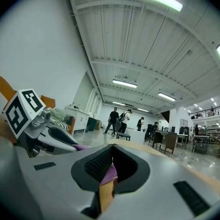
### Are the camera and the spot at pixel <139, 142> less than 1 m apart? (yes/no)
no

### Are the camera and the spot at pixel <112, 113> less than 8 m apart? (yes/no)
yes

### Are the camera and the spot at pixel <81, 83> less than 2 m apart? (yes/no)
no

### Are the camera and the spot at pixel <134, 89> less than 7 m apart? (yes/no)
yes

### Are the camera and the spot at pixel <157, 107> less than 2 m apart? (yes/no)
no

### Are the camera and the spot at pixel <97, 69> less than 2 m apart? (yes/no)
no

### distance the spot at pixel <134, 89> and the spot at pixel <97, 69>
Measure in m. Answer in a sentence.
The distance of the spot at pixel <134, 89> from the spot at pixel <97, 69> is about 2.36 m.

